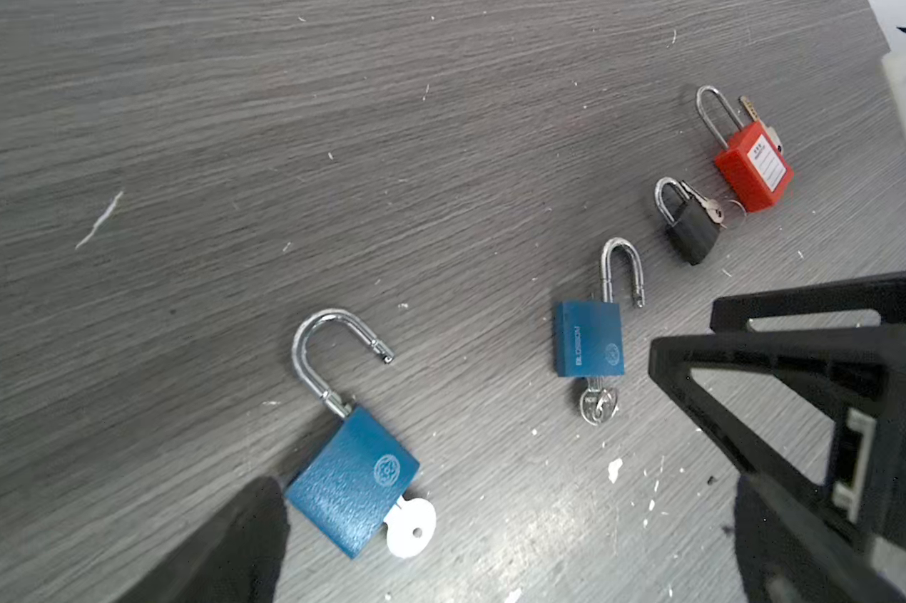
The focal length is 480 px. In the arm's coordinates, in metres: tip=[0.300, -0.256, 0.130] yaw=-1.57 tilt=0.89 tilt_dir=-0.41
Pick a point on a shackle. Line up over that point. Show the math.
Shackle: at (323, 316)
Going straight down, the gripper lands at: (380, 462)
Offset right in the picture ≈ -0.025 m
Offset up in the picture ≈ 0.051 m
Picture right, in the arm's axes = (cos(yaw), sin(yaw)) = (cos(-1.57), sin(-1.57)) = (0.001, -1.000)
Picture up, in the arm's axes = (-sin(yaw), cos(yaw)) = (1.000, 0.001)
Move = offset right × picture right + offset up × picture up = -0.025 × (0.001, -1.000) + 0.051 × (1.000, 0.001) = (0.051, 0.025) m
New position = tip + move = (0.300, -0.256) + (0.051, 0.025) = (0.351, -0.231) m
Distance to move = √(0.051² + 0.025²) = 0.057 m
Lined up to begin with (within 0.02 m)? 0.057 ≥ 0.02, so no
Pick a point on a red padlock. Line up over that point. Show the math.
Red padlock: at (751, 165)
Going straight down, the gripper lands at: (380, 462)
Offset right in the picture ≈ 0.231 m
Offset up in the picture ≈ 0.159 m
Picture right, in the arm's axes = (cos(yaw), sin(yaw)) = (cos(-1.57), sin(-1.57)) = (0.001, -1.000)
Picture up, in the arm's axes = (-sin(yaw), cos(yaw)) = (1.000, 0.001)
Move = offset right × picture right + offset up × picture up = 0.231 × (0.001, -1.000) + 0.159 × (1.000, 0.001) = (0.159, -0.231) m
New position = tip + move = (0.300, -0.256) + (0.159, -0.231) = (0.459, -0.487) m
Distance to move = √(0.159² + (-0.231)²) = 0.280 m
Lined up to begin with (within 0.02 m)? 0.280 ≥ 0.02, so no
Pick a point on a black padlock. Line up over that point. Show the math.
Black padlock: at (694, 227)
Going straight down, the gripper lands at: (380, 462)
Offset right in the picture ≈ 0.181 m
Offset up in the picture ≈ 0.114 m
Picture right, in the arm's axes = (cos(yaw), sin(yaw)) = (cos(-1.57), sin(-1.57)) = (0.001, -1.000)
Picture up, in the arm's axes = (-sin(yaw), cos(yaw)) = (1.000, 0.001)
Move = offset right × picture right + offset up × picture up = 0.181 × (0.001, -1.000) + 0.114 × (1.000, 0.001) = (0.114, -0.181) m
New position = tip + move = (0.300, -0.256) + (0.114, -0.181) = (0.414, -0.437) m
Distance to move = √(0.114² + (-0.181)²) = 0.214 m
Lined up to begin with (within 0.02 m)? 0.214 ≥ 0.02, so no
